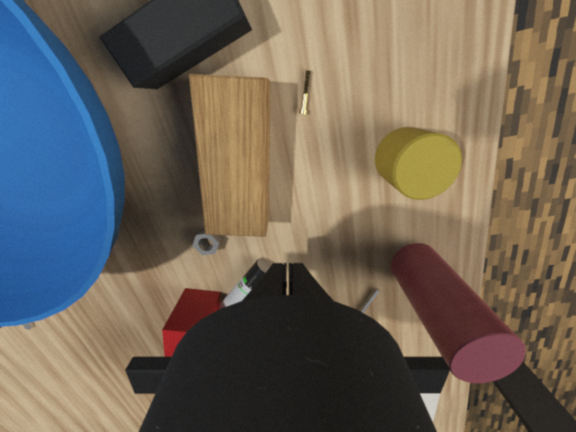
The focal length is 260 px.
closer to camera (the battery at pixel (246,283) vs the bolt at pixel (305,94)): bolt
depth at the cylinder at pixel (456,317) (cm): 13
depth reading for the block at pixel (233,152) (cm): 13
distance from camera to the nut at pixel (205,246) (cm): 18
